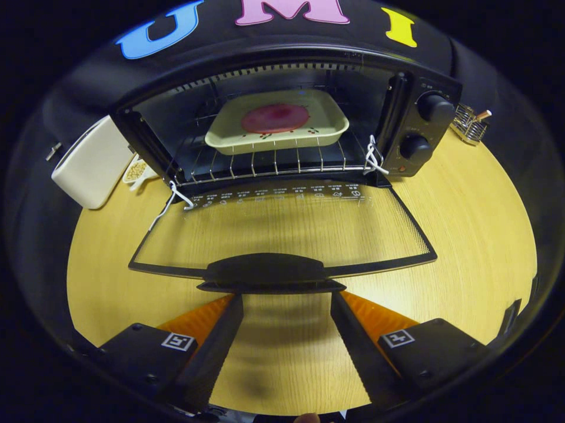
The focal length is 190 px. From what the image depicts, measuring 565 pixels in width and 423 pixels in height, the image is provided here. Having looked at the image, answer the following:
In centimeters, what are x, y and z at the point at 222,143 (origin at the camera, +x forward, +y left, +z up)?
(18.3, 6.2, 8.2)

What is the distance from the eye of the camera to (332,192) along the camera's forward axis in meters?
0.236

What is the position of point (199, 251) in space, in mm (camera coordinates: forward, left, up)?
(216, 102, -56)

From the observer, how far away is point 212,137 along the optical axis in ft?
0.603

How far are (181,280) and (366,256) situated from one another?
223 mm

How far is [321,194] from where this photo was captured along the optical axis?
0.237 meters

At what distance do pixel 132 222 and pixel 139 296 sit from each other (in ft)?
0.488

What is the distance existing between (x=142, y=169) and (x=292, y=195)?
31.2cm

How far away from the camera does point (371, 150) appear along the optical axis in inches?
6.85

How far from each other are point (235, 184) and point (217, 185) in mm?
24

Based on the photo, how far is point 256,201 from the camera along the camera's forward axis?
0.801 ft

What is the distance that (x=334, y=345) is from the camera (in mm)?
143

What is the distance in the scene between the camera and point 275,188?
248 mm

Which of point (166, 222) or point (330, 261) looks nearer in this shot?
point (330, 261)

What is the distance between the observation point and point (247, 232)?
224 mm

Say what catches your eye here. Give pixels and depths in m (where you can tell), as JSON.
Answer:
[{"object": "wooden bench", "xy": [479, 223]}, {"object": "toaster oven", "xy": [279, 117], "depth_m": 0.195}, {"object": "wire rack", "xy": [267, 161]}]

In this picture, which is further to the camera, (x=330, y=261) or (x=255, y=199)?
(x=255, y=199)

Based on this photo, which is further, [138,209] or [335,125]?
[138,209]
